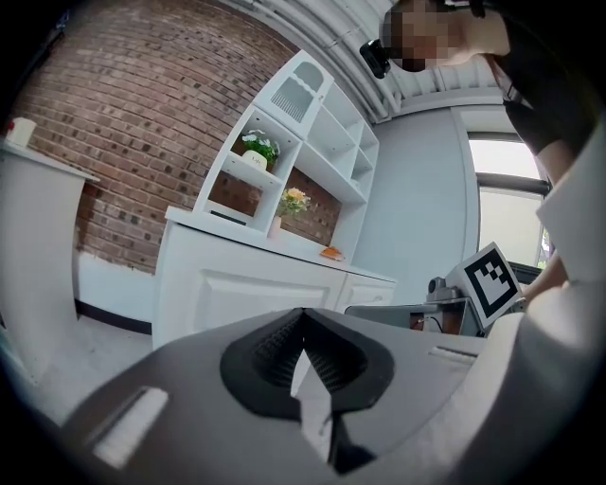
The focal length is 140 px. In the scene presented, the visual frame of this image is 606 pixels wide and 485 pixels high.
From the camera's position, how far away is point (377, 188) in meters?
1.377

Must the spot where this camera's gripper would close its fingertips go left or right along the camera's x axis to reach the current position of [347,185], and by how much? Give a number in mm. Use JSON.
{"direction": "right", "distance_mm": 293}

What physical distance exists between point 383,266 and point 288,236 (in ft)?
2.836

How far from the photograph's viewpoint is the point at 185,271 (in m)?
0.158

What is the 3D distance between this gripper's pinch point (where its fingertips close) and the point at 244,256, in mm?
139

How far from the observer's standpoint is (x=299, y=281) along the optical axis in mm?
280

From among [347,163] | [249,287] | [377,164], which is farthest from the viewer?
[377,164]

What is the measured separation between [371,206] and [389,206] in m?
0.188

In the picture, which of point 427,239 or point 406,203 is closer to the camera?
point 427,239

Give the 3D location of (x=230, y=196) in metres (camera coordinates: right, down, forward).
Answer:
(-0.413, -0.248, 0.742)

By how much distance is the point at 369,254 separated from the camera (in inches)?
49.99

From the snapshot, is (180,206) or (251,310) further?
(180,206)

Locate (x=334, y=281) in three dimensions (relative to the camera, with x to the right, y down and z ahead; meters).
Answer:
(0.079, 0.106, 0.350)

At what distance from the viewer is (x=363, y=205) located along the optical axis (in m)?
1.093

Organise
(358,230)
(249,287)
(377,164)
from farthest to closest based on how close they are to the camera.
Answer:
(377,164), (358,230), (249,287)

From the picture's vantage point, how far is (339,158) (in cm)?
99.0

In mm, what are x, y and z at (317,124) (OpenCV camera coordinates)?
(97, -791, 818)

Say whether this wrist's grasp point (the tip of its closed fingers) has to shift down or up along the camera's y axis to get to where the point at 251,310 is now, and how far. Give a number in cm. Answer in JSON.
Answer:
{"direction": "down", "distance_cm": 6.9}

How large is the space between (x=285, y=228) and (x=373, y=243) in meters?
0.836

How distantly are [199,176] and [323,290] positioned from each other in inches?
32.30

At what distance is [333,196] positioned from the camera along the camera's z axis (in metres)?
1.271

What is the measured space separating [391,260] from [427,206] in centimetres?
57.1

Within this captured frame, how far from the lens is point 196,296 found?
0.170 metres

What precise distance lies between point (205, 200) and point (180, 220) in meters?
0.367

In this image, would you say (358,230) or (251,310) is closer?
(251,310)

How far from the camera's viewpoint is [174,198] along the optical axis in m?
0.574

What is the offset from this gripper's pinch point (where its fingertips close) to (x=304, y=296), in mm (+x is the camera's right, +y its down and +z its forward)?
(-6, 67, 187)
